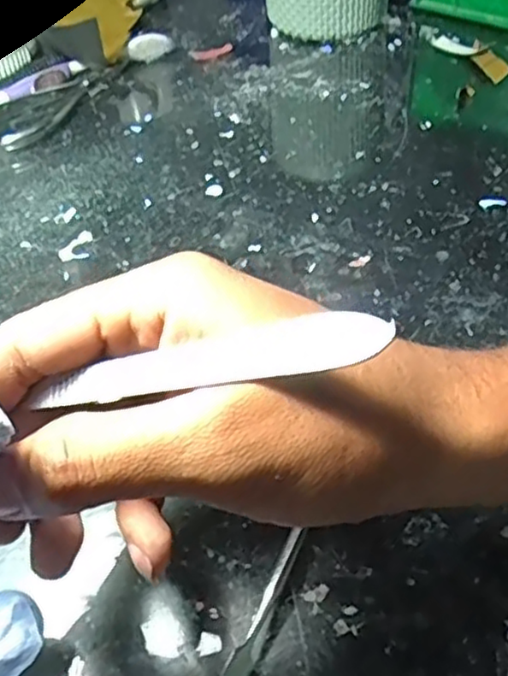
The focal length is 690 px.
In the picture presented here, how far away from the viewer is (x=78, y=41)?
465 millimetres

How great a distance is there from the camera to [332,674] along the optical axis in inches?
8.11

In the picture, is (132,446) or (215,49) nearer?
(132,446)

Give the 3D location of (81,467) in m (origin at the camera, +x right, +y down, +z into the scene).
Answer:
(-0.038, 0.029, 0.156)

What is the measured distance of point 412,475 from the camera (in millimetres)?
179

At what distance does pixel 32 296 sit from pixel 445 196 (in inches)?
8.45

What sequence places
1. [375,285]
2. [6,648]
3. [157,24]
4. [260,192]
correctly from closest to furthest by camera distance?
[6,648] < [375,285] < [260,192] < [157,24]

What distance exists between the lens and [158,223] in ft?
1.181

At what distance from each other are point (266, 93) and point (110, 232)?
15.5 centimetres

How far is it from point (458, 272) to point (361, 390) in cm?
16.4

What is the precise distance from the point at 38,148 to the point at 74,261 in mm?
118

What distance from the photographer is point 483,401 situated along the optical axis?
0.592 ft

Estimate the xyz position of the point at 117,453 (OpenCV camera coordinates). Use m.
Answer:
(-0.030, 0.026, 0.156)

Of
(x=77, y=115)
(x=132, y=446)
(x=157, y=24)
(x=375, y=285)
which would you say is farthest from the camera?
(x=157, y=24)

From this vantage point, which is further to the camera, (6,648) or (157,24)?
(157,24)

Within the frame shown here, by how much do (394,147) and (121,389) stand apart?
0.268m

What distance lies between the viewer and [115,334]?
18.1 centimetres

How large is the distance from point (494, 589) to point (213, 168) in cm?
26.6

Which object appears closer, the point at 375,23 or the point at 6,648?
the point at 6,648

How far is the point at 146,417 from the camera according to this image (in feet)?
0.530

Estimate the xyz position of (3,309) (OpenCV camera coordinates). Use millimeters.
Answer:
(-117, -13, 326)

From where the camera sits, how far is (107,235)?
0.356m

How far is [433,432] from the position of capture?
0.176 meters
